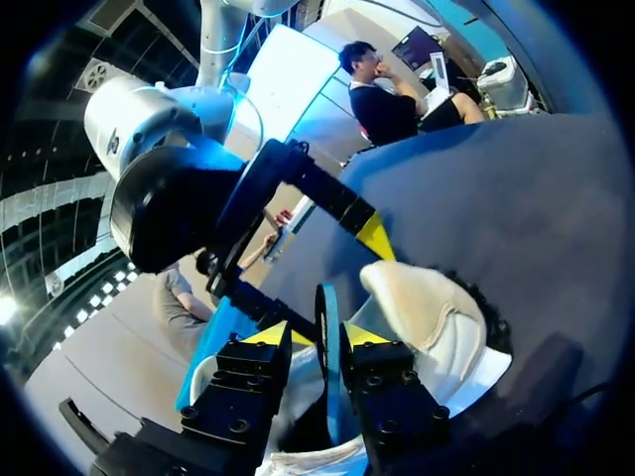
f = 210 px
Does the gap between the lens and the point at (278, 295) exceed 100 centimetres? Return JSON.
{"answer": false}
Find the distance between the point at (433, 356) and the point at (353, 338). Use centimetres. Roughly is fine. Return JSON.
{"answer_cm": 4}
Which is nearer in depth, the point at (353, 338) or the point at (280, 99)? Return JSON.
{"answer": "point at (353, 338)"}
